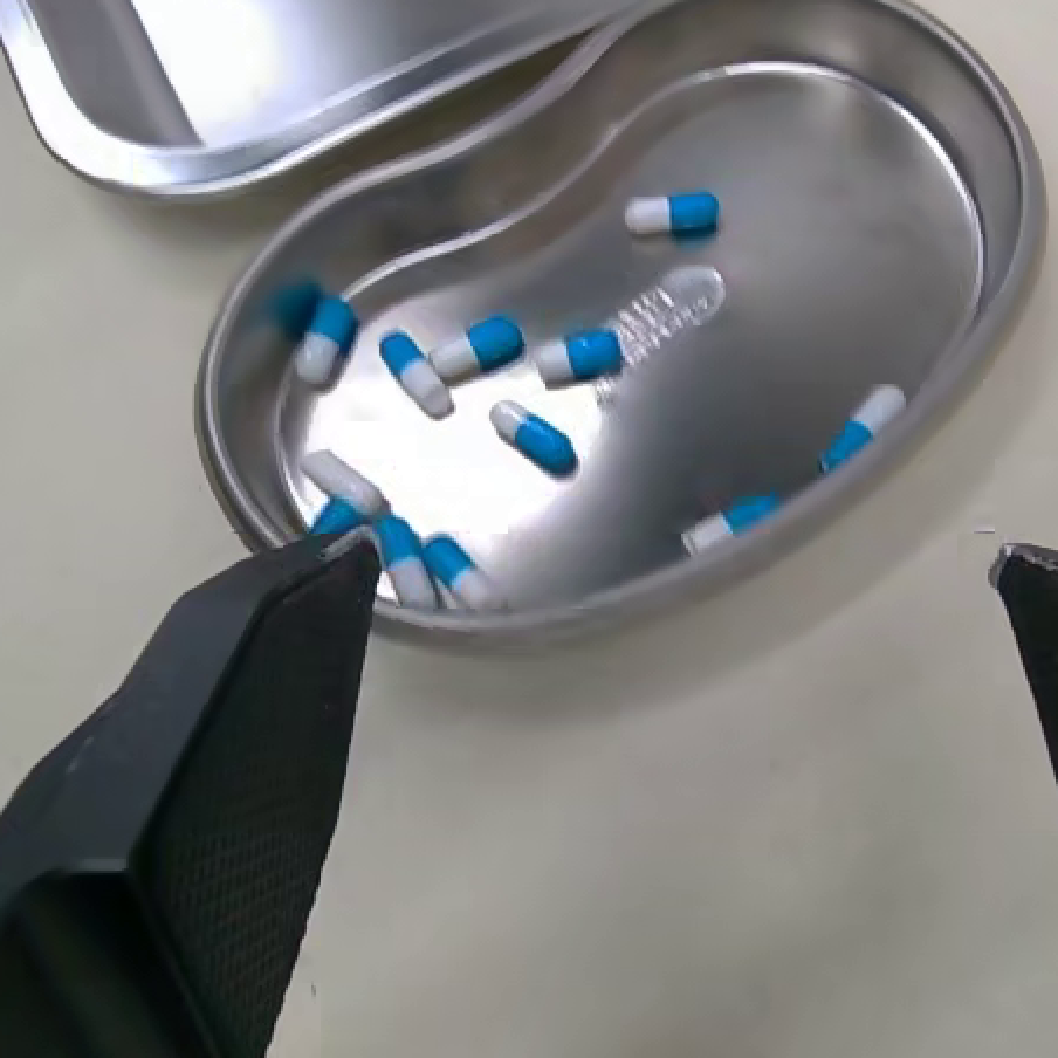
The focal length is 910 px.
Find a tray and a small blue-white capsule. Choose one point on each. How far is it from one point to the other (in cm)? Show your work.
Tray: at (867, 157), depth ≈ 21.2 cm
Small blue-white capsule: at (326, 342), depth ≈ 19.8 cm
Gap across the image ≈ 13.1 cm
Depth gap = 21.2 - 19.8 = 1.4 cm
Total distance = √(gap across the image² + depth gap²) = √(13.1² + 1.4²) = 13.2 cm
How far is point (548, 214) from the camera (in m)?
0.21
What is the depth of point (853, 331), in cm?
19.7
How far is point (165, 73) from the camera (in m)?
0.24
